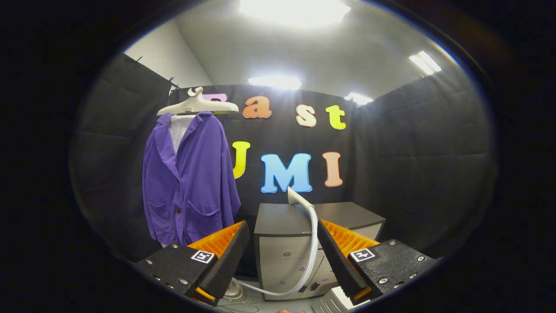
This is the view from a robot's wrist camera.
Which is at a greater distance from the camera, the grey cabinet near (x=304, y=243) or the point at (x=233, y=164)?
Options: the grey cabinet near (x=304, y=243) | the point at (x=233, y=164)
the point at (x=233, y=164)
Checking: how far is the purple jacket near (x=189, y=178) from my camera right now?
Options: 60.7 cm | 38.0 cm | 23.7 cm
38.0 cm
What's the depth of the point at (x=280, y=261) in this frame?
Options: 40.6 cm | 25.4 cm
40.6 cm
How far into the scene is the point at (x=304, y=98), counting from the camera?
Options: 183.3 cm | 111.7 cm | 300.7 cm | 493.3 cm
111.7 cm
